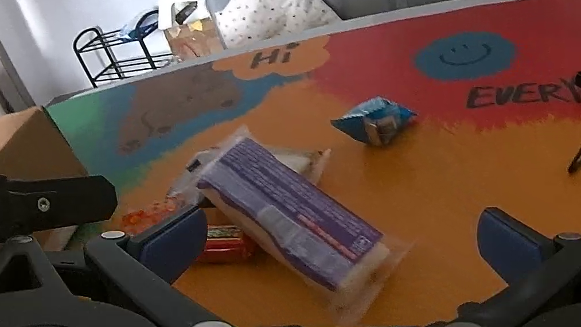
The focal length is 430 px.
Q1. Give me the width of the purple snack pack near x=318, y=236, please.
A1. 3.7 centimeters or so.

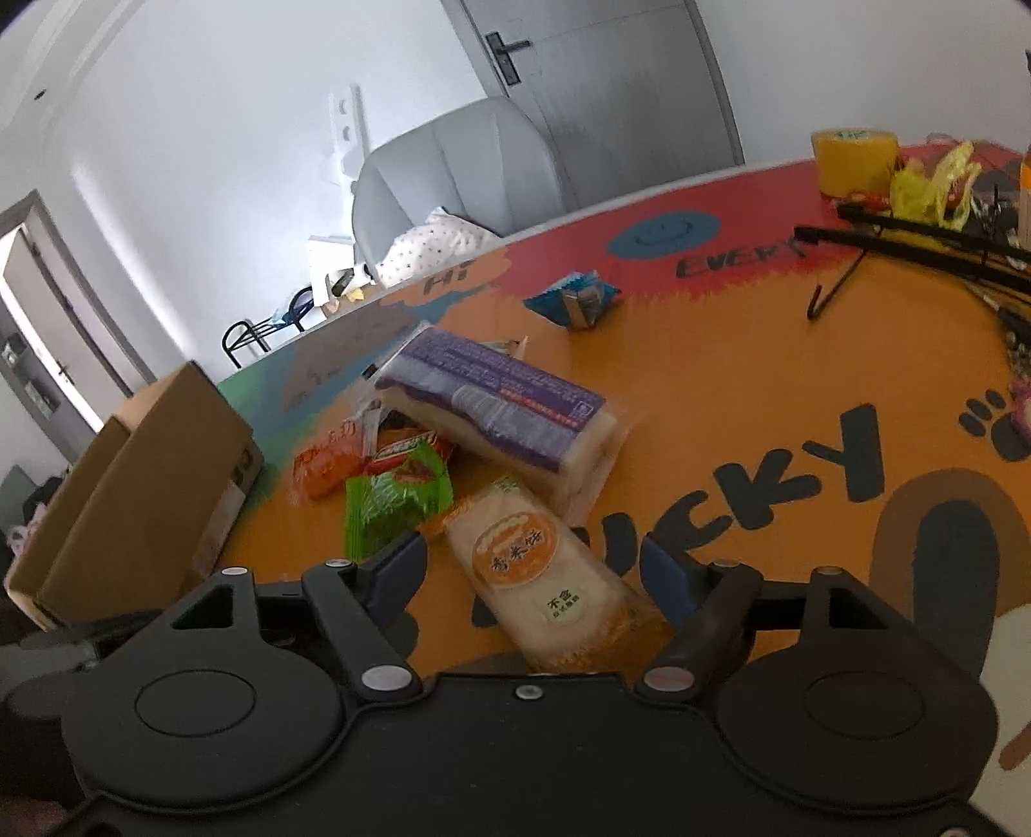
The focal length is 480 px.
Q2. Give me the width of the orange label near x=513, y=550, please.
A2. 3.1 centimeters or so.

